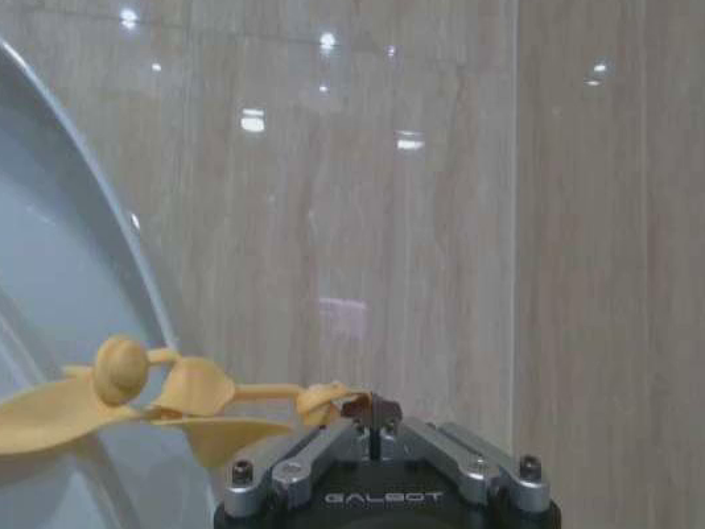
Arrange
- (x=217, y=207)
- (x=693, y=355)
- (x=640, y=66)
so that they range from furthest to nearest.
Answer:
(x=217, y=207)
(x=640, y=66)
(x=693, y=355)

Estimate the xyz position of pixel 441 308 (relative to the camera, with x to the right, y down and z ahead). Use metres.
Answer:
(0.126, 0.046, 0.599)

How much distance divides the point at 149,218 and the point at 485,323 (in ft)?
1.563

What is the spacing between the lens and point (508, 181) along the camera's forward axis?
627mm

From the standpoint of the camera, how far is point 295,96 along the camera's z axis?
2.039 ft

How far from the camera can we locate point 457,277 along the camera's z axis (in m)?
0.606

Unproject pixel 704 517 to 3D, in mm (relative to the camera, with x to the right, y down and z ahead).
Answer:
(247, 133, 289)

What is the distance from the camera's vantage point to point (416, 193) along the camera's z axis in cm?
61.9

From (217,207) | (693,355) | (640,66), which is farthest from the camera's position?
(217,207)

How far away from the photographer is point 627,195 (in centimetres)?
39.2

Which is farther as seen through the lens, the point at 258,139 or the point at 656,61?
the point at 258,139

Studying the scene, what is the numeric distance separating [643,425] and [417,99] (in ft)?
1.410

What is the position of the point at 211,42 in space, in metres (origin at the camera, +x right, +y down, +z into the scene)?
(-0.201, -0.238, 0.617)

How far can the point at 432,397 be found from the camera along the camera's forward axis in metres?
0.581

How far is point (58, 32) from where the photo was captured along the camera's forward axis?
597mm

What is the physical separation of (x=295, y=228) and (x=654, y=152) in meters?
0.416

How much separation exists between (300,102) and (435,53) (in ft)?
0.689

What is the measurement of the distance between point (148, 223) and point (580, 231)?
0.540 metres

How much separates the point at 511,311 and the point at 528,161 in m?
0.159

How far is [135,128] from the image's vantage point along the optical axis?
59.3 cm

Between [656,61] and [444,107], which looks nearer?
[656,61]

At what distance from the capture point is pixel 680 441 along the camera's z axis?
1.026ft

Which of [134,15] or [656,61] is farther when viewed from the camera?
[134,15]
